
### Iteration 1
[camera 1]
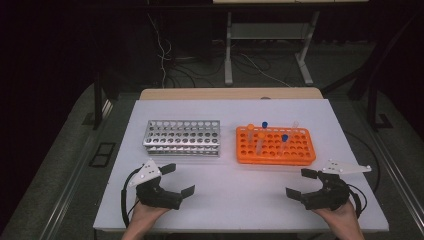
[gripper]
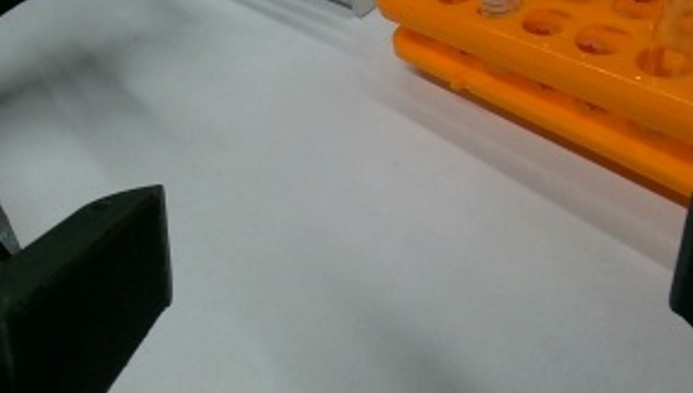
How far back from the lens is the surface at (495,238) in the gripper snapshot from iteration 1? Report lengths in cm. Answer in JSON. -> {"value_cm": 19.4}

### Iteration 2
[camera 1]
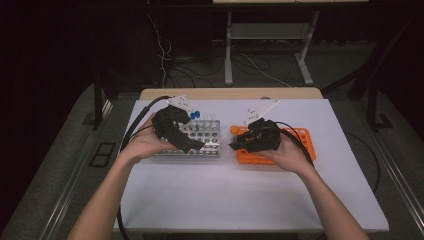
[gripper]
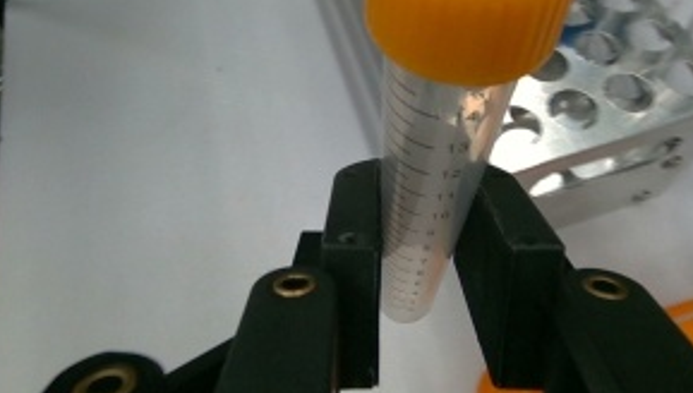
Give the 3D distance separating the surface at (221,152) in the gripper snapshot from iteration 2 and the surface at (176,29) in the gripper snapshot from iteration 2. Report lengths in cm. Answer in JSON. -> {"value_cm": 10.3}
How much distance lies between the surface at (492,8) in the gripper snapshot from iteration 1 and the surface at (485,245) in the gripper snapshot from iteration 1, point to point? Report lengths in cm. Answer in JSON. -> {"value_cm": 9.1}
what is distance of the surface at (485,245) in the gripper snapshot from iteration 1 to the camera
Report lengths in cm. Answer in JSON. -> {"value_cm": 19.4}
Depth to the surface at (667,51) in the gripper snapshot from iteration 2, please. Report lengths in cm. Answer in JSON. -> {"value_cm": 19.5}
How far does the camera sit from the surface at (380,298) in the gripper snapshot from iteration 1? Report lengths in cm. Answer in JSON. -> {"value_cm": 19.5}
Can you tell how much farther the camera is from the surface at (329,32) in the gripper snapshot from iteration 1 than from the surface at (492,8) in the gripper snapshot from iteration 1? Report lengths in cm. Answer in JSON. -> {"value_cm": 11.9}
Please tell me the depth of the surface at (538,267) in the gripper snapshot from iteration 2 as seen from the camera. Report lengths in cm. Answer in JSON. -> {"value_cm": 7.2}
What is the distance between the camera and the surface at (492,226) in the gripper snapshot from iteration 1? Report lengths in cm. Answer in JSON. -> {"value_cm": 19.8}
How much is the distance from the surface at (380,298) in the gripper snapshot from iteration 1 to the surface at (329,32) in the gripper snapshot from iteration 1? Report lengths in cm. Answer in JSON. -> {"value_cm": 18.4}
